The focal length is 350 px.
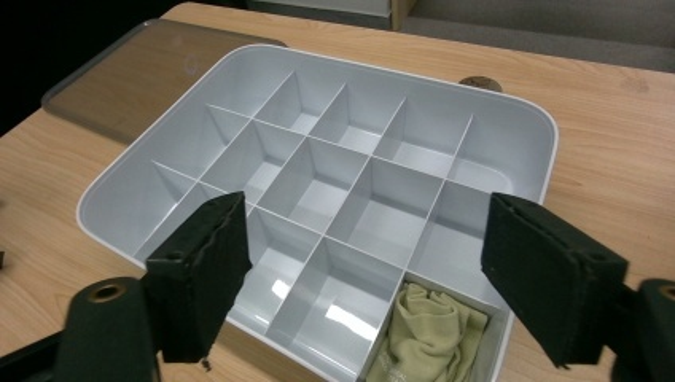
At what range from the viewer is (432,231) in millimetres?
291

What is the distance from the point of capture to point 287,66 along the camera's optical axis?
36.7 cm

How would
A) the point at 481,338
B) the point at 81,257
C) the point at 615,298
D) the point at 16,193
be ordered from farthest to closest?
the point at 16,193
the point at 81,257
the point at 481,338
the point at 615,298

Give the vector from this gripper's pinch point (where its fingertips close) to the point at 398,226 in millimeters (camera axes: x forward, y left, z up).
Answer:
(189, -45, -25)

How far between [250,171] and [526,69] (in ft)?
1.083

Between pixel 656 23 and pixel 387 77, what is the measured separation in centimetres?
150.4

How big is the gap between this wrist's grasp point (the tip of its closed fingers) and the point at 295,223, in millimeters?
147

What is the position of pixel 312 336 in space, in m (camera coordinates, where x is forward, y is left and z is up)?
(0.257, 0.018, -0.109)

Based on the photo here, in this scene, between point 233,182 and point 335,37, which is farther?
point 335,37

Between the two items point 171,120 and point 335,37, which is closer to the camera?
point 171,120

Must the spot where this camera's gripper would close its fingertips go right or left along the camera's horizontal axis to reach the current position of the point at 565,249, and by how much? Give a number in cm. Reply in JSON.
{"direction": "right", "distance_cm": 3.8}

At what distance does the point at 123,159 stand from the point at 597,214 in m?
0.395

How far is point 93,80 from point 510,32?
1.378 m

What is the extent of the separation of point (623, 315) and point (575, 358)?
0.044 feet

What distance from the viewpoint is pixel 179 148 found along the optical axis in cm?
33.4

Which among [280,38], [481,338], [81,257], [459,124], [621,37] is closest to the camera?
[481,338]

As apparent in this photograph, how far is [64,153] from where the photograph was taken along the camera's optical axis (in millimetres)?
426

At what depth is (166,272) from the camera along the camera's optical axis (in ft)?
0.204

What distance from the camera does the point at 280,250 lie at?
0.302 meters

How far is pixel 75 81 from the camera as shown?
51.9cm

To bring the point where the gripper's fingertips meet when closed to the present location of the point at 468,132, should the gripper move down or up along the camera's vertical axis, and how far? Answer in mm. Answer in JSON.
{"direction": "up", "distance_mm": 58}

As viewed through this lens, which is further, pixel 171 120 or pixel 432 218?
pixel 171 120

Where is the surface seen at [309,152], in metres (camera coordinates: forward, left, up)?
(0.318, 0.025, 0.035)

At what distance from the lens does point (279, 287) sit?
284 millimetres

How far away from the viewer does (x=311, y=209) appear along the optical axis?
1.063ft

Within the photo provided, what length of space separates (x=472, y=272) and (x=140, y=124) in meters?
0.417

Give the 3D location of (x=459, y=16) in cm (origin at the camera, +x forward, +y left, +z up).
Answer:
(142.5, -50.7, 72.1)
